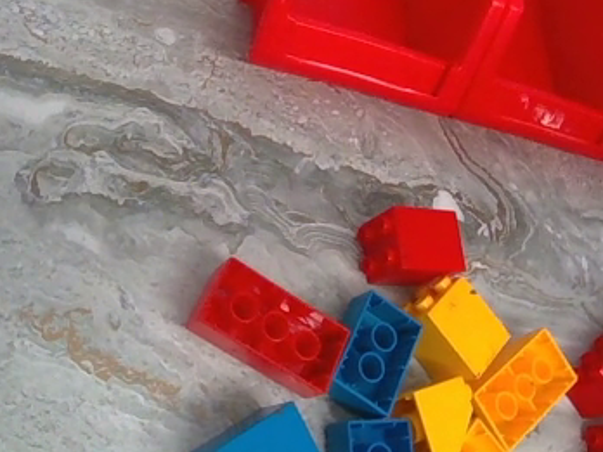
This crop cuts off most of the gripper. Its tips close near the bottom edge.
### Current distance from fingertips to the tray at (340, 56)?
269 millimeters

